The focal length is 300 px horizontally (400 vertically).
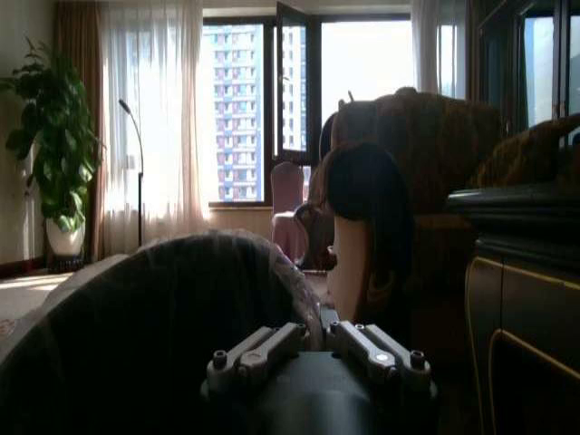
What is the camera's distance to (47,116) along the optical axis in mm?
2748

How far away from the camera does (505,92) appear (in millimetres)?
3081

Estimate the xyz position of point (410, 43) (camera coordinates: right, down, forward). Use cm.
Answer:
(151.4, -174.2, 375.3)

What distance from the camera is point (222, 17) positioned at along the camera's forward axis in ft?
12.091

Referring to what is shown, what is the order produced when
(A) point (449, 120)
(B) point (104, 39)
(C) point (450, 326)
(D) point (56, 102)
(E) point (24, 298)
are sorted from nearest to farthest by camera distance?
(C) point (450, 326) < (A) point (449, 120) < (E) point (24, 298) < (D) point (56, 102) < (B) point (104, 39)

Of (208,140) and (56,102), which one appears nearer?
(56,102)

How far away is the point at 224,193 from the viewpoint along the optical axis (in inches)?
148.30

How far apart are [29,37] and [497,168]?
14.236ft

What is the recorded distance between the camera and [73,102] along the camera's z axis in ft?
9.480

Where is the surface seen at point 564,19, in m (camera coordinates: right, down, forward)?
(2.129, -1.200, 2.296)

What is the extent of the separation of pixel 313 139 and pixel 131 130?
223.1cm

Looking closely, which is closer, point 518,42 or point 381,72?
point 518,42

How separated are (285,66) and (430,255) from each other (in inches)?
120.92

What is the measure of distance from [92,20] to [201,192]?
199.0 cm

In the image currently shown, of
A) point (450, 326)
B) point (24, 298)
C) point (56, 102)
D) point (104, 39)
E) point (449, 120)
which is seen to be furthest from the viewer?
point (104, 39)

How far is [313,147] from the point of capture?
12.225 feet

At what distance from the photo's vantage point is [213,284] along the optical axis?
9.44 inches

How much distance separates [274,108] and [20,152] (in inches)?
102.09

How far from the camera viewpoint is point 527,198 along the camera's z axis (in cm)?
44.5

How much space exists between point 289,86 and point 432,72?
5.768 feet

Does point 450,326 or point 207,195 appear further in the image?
point 207,195

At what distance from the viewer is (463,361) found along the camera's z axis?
3.396 feet

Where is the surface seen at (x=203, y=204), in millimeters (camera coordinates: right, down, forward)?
(-1085, -178, 3591)
